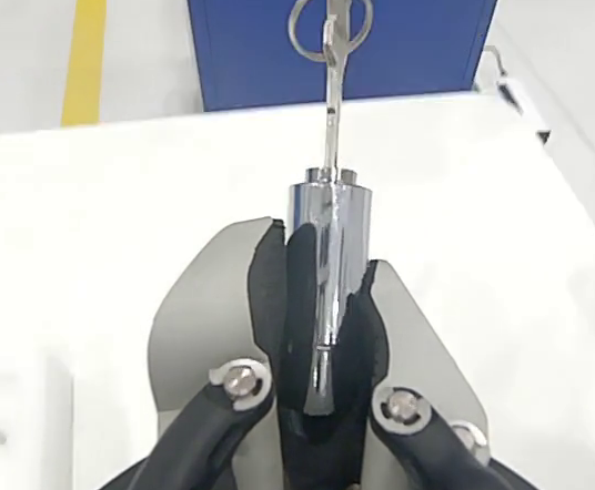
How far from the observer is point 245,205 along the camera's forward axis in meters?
0.445

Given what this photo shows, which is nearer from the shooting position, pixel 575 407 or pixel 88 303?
pixel 575 407

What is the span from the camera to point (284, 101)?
116.8 cm

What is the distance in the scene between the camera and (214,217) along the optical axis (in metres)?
0.438

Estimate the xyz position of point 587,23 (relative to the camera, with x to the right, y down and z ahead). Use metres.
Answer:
(1.034, -0.792, 1.852)

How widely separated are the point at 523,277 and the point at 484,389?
0.104 metres

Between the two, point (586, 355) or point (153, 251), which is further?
point (153, 251)

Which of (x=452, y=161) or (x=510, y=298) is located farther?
(x=452, y=161)

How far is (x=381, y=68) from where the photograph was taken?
1142 mm

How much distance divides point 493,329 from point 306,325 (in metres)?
0.297

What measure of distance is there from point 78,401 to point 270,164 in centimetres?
24.9

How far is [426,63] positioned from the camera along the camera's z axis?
115.5 centimetres

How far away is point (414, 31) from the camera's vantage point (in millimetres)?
1094

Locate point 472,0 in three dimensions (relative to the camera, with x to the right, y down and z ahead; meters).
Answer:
(0.351, -0.492, 1.064)

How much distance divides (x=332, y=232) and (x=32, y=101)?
1.625 meters

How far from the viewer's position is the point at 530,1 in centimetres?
194.5

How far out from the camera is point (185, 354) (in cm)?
9.2

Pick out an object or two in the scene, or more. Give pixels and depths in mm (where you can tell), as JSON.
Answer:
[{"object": "key", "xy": [333, 110]}, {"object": "chrome lock cylinder", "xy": [333, 221], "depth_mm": 113}, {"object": "small ring", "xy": [291, 27]}]
